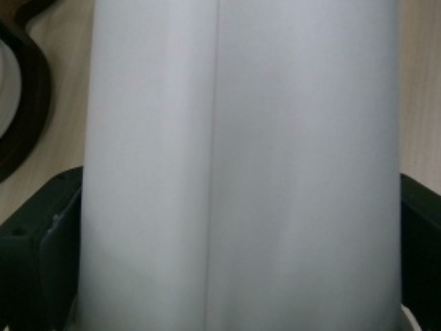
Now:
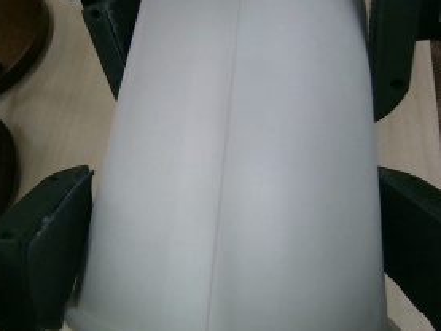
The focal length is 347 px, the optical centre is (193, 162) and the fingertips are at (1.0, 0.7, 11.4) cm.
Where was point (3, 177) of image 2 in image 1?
[40, 99]
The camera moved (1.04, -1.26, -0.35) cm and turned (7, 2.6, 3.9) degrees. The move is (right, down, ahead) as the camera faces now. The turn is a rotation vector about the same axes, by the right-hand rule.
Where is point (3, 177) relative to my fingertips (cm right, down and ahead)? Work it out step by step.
Same point in image 1: (40, 99)
Lens distortion: small
Without the rotation = (40, 99) rotated by (-7, -2.6, -3.9) degrees = (20, 152)
Parallax in y = 152 − 177 = -25 px
Pixels from centre = 152 − 162 = -10 px
Depth = (focal length × move down − pixels from centre × move ahead) / parallax = (347 × (-1.26) − (-10) × (-0.35)) / (-25) = (-437.22 − 3.5) / (-25) = -440.72 / (-25) = 17.6 cm
Right of the camera = (x − centre x) × depth / focal length = (3 − 193) × 17.6 / 347 = -9.6 cm
Down from the camera = (y − centre y) × depth / focal length = (177 − 162) × 17.6 / 347 = 0.8 cm
Offset = (right, down, depth) − fingertips = (-9.6, 0.8, 17.6) − (1.0, 0.7, 11.4) = (-10.6, 0.1, 6.2) cm
Would the fingertips close on that exact spot? no
